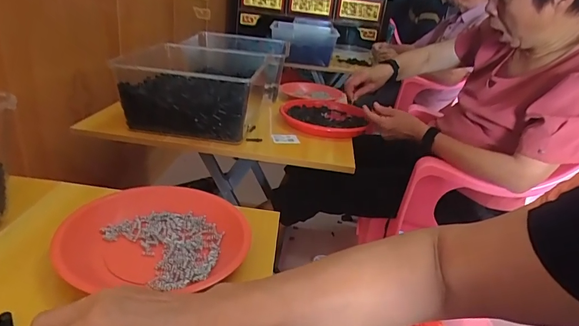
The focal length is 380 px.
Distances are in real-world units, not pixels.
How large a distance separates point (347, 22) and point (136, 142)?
1.878 metres

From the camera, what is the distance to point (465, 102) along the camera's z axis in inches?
36.87

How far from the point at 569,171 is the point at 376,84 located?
447 mm

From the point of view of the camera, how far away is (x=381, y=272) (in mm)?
334

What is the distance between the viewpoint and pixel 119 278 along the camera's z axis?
380 millimetres

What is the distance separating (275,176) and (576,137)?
2.602 ft

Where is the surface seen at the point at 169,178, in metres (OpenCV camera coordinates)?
(-0.504, 0.065, 1.612)

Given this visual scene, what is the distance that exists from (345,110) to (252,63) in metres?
0.293

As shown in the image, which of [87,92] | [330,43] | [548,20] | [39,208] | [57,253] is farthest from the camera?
[330,43]

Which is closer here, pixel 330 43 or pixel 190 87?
pixel 190 87

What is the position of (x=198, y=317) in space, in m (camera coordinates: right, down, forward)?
(-0.066, 0.112, 0.278)

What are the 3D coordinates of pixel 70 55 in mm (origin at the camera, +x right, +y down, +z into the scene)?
(-662, -324, 1161)

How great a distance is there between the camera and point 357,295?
1.076ft

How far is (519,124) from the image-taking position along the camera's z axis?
0.783 meters

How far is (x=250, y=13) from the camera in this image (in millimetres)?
2673

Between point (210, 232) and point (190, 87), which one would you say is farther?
point (190, 87)

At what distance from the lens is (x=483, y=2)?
160.2 centimetres

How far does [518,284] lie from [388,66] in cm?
79.4

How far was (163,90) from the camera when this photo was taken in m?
0.851

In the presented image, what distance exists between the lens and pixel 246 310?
29.0cm

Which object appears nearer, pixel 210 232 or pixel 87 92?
pixel 210 232

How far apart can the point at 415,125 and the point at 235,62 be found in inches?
21.20

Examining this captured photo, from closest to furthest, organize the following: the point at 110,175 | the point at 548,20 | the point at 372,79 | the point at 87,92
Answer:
1. the point at 548,20
2. the point at 372,79
3. the point at 87,92
4. the point at 110,175
